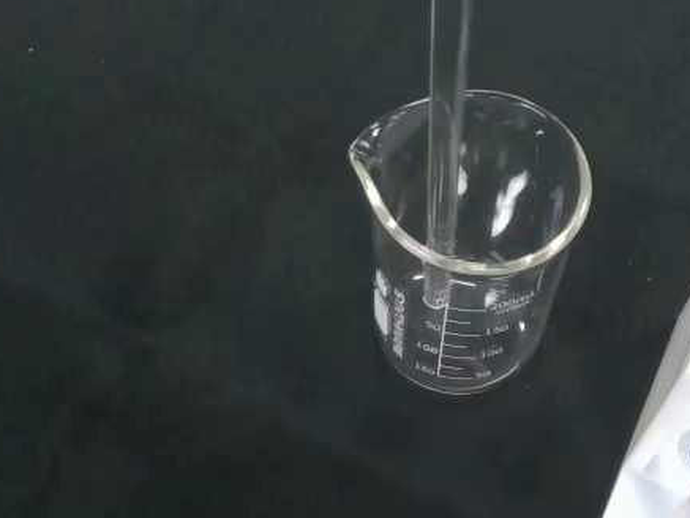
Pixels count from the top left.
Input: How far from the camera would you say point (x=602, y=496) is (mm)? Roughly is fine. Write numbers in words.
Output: Three hundred forty-four millimetres
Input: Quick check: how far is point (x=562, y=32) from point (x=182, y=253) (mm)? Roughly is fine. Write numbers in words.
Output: Two hundred ten millimetres
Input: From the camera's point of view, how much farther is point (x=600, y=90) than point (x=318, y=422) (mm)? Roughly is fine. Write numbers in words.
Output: Seventy-nine millimetres
